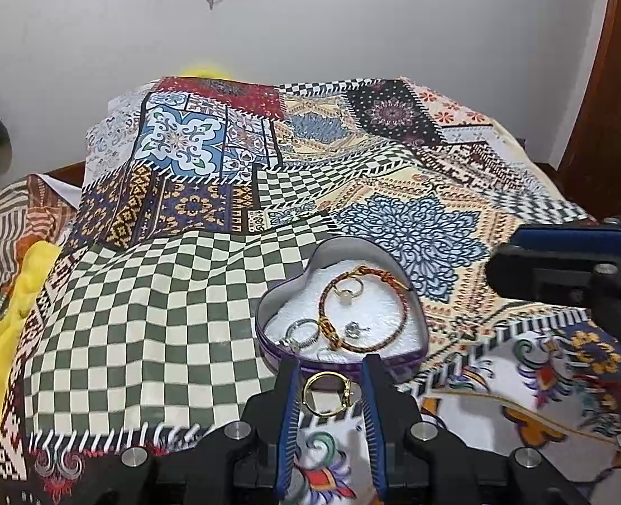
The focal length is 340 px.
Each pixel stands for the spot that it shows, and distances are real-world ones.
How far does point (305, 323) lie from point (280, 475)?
133 millimetres

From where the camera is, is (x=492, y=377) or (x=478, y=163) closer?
(x=492, y=377)

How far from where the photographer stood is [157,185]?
1.212 ft

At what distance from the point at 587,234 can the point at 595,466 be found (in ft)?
0.40

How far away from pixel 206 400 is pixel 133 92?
22.03 inches

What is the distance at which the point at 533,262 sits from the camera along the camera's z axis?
3.88 inches

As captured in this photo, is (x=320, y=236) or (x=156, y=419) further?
(x=320, y=236)

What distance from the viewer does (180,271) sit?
25.5cm

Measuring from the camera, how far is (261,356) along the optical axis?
21.0 cm

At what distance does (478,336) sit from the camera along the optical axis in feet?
0.62

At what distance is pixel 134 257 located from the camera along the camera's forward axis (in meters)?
0.27

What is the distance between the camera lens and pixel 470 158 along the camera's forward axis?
1.802ft

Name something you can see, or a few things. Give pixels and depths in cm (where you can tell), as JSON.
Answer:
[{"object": "heart-shaped tin", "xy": [275, 349]}, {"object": "gold ring", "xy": [328, 394]}, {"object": "bedspread", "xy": [142, 310], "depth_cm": 21.4}, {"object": "bracelet", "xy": [366, 310]}]

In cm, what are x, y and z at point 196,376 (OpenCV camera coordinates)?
(-7.1, 7.5, 19.5)

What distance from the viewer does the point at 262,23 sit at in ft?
3.52

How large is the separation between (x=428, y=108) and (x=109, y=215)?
60.6 cm

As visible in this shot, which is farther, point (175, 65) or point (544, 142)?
point (544, 142)

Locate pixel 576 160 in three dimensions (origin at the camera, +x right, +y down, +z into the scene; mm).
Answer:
(1607, -607, 1586)
